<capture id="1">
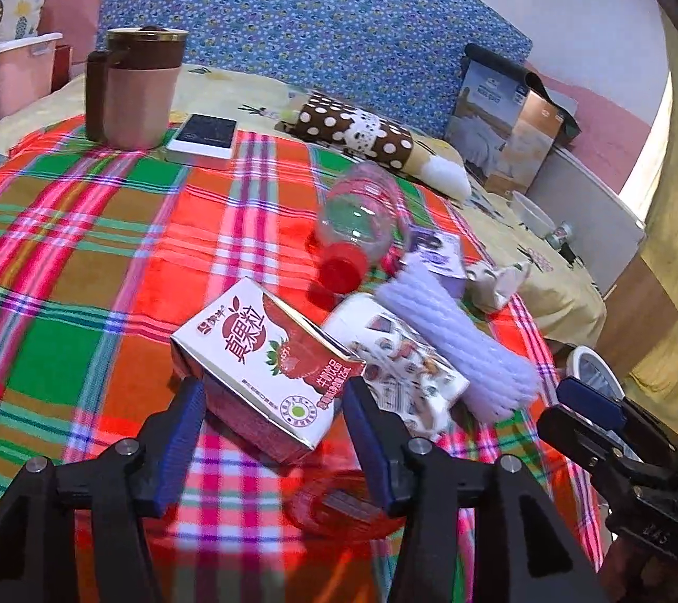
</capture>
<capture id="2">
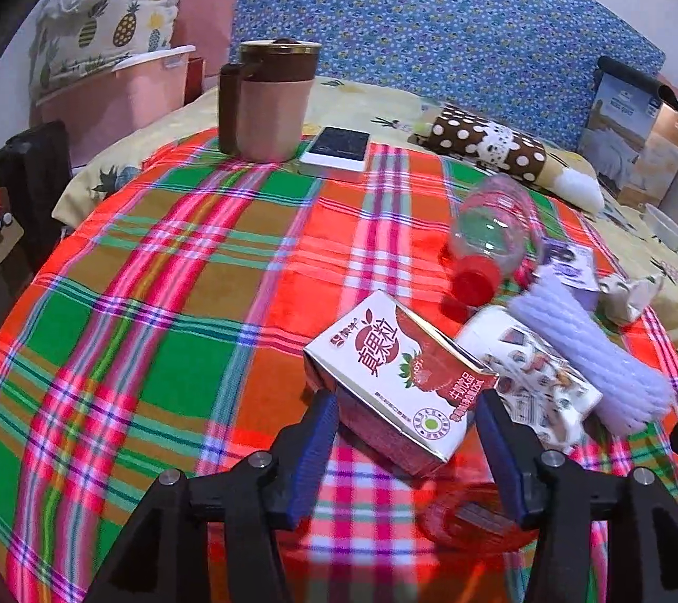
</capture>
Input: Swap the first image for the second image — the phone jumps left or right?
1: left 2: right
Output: 2
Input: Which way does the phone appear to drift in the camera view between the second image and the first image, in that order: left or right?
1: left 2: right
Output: 1
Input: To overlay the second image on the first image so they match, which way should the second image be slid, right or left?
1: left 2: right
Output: 1
